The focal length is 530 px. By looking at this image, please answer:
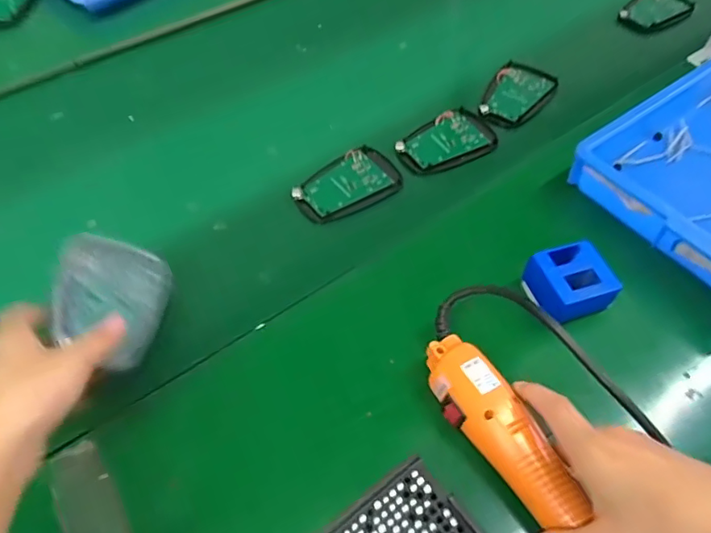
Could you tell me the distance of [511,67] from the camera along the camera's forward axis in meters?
0.59

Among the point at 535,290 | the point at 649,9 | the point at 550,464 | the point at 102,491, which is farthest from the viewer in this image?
the point at 649,9

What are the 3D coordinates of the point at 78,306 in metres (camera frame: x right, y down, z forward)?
(-0.187, 0.028, 0.373)

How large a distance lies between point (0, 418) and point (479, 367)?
26.5cm

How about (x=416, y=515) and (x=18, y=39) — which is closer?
(x=416, y=515)

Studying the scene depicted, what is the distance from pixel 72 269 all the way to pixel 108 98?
0.34 meters

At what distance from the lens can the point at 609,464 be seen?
0.856 ft

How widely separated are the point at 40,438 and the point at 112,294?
13.6 cm

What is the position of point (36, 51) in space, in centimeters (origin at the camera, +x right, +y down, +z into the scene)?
(-36.9, -25.0, 65.4)

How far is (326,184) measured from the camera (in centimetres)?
50.3

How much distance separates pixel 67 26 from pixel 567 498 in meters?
0.73

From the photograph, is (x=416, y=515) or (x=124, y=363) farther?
(x=124, y=363)

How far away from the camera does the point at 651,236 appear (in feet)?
1.42

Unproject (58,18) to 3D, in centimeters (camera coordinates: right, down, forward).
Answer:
(-35.0, -29.4, 66.6)

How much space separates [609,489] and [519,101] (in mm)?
416

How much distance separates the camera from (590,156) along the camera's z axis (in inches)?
17.36

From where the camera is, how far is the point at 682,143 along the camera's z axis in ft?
1.63

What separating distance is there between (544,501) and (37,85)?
63.1 centimetres

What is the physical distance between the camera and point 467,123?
21.10 inches

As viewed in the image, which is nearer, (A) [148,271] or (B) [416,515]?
(B) [416,515]

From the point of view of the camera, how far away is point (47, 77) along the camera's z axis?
600 mm

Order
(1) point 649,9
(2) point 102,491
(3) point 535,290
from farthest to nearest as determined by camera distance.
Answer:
(1) point 649,9 → (3) point 535,290 → (2) point 102,491

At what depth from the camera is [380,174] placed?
0.51 m
